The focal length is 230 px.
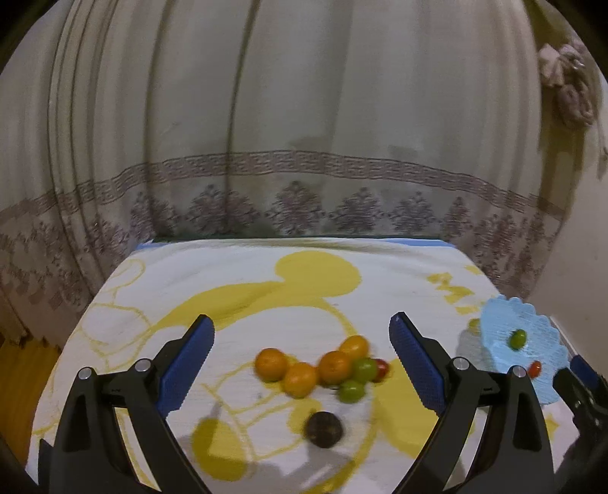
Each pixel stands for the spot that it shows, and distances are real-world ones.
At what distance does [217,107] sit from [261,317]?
0.398 metres

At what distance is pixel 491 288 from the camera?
1.219ft

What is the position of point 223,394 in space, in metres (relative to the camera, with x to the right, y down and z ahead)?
(-0.087, 0.161, 0.215)

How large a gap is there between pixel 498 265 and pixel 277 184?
70.7cm

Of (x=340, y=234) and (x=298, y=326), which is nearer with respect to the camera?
(x=298, y=326)

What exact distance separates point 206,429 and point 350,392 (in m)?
0.160

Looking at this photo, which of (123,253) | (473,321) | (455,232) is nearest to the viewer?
(473,321)

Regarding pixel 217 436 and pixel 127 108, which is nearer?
pixel 217 436

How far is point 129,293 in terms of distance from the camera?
1.038 feet

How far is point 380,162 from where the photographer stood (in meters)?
0.480

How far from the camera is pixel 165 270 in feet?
1.233

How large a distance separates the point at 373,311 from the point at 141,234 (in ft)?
1.829

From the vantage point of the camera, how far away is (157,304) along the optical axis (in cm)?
30.7

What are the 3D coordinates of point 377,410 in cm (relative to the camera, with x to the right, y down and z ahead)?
(8.6, 18.1, 20.8)

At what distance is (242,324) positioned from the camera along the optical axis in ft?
1.003

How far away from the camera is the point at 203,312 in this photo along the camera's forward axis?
1.003 ft

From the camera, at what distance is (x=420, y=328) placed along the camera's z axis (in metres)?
0.304
